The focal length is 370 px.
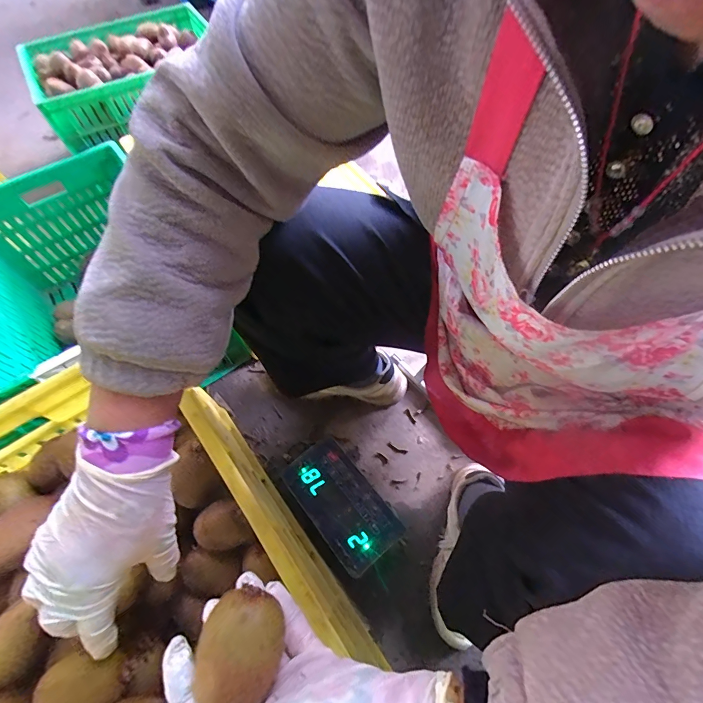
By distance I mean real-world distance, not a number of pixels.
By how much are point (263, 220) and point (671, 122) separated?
23.8cm

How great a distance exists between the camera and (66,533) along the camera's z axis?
0.827ft

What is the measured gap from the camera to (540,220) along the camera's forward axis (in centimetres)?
19.4

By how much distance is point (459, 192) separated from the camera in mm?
237

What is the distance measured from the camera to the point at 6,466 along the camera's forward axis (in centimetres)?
40.9

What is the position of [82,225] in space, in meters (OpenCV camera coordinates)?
(-0.622, -0.289, 0.861)

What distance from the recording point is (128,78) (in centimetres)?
90.9

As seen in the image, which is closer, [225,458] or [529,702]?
[529,702]

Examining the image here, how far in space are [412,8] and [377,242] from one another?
0.22 meters

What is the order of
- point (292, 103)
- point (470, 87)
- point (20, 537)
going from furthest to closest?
1. point (20, 537)
2. point (292, 103)
3. point (470, 87)

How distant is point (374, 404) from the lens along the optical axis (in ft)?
2.38

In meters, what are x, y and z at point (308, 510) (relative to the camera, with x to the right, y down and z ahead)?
(-0.066, 0.247, 0.565)

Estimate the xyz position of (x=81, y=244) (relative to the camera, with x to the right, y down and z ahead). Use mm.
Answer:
(-641, -252, 885)

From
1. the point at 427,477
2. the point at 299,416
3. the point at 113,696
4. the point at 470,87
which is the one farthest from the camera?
the point at 299,416

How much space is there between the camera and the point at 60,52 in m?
0.90

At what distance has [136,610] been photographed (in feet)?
1.13

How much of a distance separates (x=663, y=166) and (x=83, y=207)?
1.03 metres

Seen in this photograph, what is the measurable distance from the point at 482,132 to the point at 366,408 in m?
0.59

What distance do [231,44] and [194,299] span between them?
0.15 metres

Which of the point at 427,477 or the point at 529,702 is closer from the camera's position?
the point at 529,702

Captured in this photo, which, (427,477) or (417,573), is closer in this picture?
(417,573)

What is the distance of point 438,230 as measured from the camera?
0.28 metres

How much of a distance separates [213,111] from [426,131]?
0.12 meters
